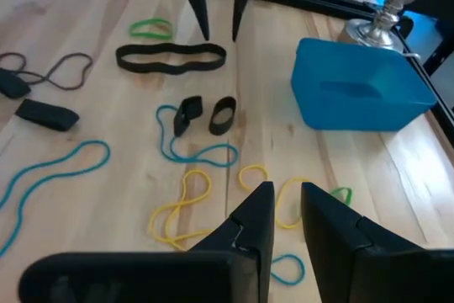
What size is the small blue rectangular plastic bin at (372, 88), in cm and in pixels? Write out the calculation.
Real size ≈ 20.3 cm
Opposite edges: (292, 81), (435, 100)
Apparent size = sqrt((435 - 292)^2 + (100 - 81)^2) = 144 px
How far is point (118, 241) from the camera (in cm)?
23.2
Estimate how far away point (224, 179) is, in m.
0.296
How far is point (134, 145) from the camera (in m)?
0.293
